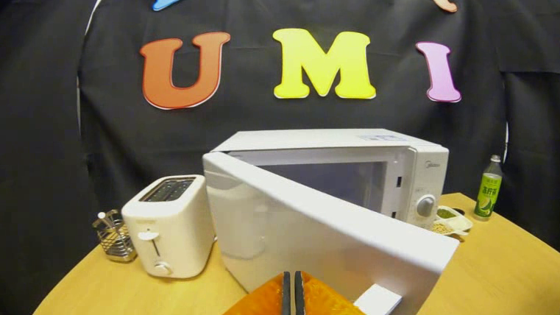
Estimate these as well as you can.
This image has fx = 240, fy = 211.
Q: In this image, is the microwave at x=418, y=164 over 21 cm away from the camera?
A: Yep
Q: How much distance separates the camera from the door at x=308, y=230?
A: Approx. 14.6 cm
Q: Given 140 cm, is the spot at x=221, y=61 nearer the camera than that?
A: Yep
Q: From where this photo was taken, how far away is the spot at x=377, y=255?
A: Approx. 10.4 cm
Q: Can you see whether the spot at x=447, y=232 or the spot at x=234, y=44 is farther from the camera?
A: The spot at x=234, y=44
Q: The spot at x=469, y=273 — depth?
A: Approx. 27.2 cm
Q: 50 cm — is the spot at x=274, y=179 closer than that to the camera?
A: Yep
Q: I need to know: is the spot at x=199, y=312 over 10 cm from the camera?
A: Yep
